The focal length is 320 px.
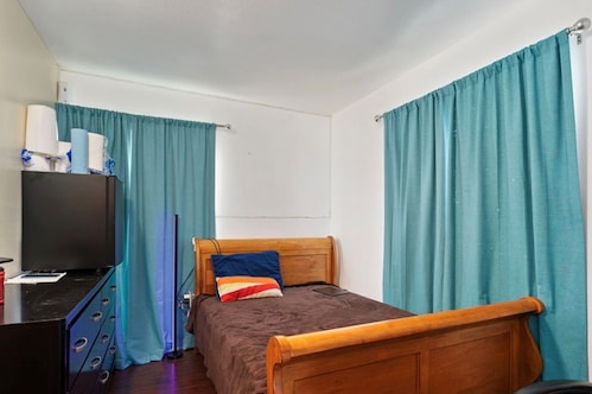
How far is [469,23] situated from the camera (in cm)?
205

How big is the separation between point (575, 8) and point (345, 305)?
2315 millimetres

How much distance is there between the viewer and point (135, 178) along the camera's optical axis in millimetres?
2981

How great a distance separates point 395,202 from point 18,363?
8.19 ft

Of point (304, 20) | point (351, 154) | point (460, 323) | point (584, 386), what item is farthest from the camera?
point (351, 154)

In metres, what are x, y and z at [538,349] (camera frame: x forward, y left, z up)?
(1.61, -1.28, -0.80)

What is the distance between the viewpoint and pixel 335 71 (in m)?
2.78

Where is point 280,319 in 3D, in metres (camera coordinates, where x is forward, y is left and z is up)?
(2.23, 0.11, -0.87)

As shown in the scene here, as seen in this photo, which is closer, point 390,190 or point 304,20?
point 304,20

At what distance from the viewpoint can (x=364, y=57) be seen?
99.4 inches

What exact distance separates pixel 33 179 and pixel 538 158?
2963 millimetres

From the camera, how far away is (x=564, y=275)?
156 centimetres

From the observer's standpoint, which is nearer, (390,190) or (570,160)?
(570,160)

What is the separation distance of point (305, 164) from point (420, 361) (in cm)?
269

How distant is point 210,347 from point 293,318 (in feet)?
2.05

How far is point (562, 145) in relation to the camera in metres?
1.61

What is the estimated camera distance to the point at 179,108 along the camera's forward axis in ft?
10.7

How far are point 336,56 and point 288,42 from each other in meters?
0.41

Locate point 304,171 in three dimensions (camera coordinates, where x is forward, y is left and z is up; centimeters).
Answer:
(377, -11, 29)

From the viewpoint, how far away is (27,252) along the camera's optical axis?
1985 millimetres

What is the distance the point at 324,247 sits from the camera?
359 cm

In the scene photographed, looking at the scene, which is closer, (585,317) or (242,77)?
(585,317)

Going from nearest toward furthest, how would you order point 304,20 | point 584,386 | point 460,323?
point 584,386 < point 460,323 < point 304,20
